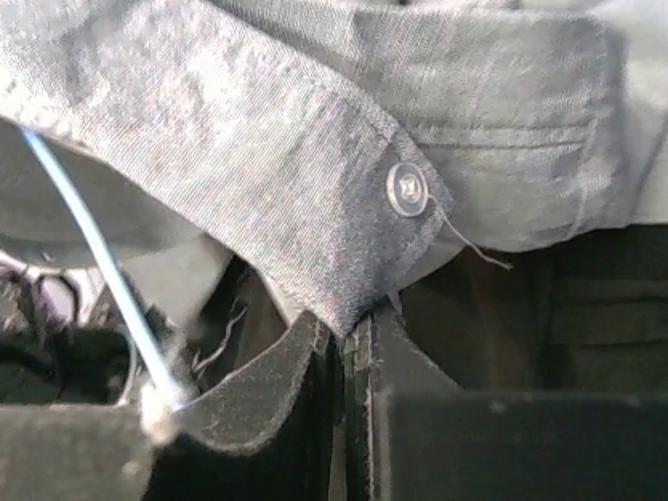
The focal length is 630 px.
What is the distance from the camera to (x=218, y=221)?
0.135 metres

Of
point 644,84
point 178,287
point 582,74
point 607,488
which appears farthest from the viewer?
point 178,287

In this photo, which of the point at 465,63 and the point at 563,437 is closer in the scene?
the point at 563,437

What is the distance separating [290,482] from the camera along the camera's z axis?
0.215 ft

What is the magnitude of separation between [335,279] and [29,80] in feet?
0.261

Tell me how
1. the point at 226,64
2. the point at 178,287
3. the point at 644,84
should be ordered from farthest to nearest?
the point at 178,287, the point at 644,84, the point at 226,64

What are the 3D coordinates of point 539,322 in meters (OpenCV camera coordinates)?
(0.077, 0.027, 0.231)

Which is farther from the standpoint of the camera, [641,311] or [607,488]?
[641,311]

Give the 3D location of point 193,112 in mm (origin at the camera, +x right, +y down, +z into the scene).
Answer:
(-30, -30, 138)

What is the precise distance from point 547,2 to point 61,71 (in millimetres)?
189

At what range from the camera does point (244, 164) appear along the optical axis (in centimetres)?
13.5

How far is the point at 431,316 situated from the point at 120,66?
17.3 cm

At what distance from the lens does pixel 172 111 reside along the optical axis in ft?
0.454

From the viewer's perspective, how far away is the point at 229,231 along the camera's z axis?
0.442ft

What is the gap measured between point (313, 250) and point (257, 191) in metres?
0.017

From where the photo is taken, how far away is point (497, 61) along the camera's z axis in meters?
0.153

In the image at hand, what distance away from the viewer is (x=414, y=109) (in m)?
0.154

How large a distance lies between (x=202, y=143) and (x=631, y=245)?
159mm

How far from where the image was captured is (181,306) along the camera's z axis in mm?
462

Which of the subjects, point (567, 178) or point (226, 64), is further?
point (567, 178)

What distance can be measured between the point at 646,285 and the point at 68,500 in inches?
8.54

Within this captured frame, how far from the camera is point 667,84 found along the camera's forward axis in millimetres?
208

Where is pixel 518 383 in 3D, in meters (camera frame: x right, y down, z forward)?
(0.067, 0.049, 0.227)
